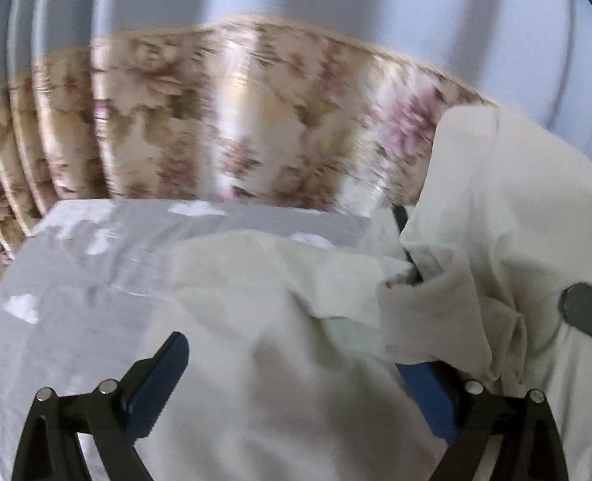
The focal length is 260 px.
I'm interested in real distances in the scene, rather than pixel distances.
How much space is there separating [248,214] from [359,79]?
0.278m

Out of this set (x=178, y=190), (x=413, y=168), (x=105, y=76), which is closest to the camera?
(x=105, y=76)

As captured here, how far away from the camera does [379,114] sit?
0.375 metres

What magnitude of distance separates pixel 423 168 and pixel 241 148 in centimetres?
30.6

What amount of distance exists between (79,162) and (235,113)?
0.967ft

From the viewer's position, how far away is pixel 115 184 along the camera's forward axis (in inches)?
13.32

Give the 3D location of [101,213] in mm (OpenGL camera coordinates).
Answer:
(-284, 45, -305)

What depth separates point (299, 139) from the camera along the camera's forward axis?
370 millimetres

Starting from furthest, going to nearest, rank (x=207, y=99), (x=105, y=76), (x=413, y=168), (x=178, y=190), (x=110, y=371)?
(x=178, y=190) > (x=413, y=168) > (x=207, y=99) > (x=105, y=76) > (x=110, y=371)

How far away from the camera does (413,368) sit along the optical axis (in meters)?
0.087

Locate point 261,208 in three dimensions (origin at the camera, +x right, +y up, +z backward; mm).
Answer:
(-47, 44, -353)

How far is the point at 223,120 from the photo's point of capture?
29.9cm

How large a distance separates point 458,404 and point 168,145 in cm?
47.4

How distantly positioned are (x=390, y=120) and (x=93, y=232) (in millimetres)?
466

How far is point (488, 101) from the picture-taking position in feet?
1.127

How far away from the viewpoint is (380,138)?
1.291 ft

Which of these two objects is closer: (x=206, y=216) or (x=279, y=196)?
(x=206, y=216)

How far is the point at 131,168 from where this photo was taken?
34.0cm

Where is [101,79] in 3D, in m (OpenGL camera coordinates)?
(-0.255, 0.221, -0.223)

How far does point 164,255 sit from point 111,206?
15.7cm

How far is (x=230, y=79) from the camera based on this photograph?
0.856ft

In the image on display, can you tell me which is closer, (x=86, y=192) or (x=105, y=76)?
(x=105, y=76)

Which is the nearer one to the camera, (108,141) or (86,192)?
(108,141)
